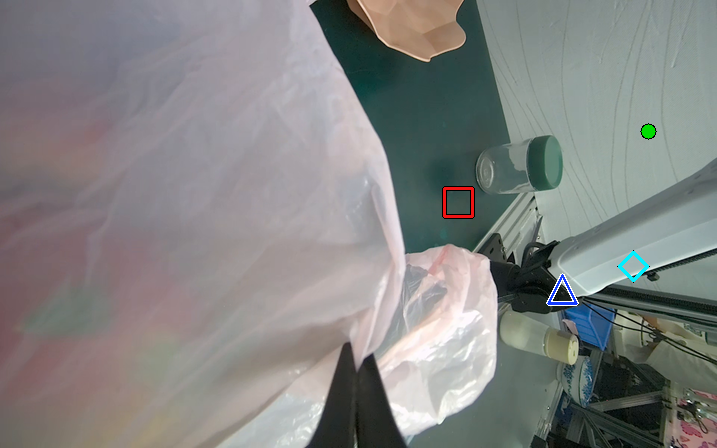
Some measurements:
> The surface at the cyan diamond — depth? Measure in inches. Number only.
10.9
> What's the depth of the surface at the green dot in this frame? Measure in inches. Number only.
17.2
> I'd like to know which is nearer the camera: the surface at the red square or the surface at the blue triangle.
surface at the blue triangle
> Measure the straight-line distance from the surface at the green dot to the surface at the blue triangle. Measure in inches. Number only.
13.4
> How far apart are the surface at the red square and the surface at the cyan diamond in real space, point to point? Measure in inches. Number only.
8.7
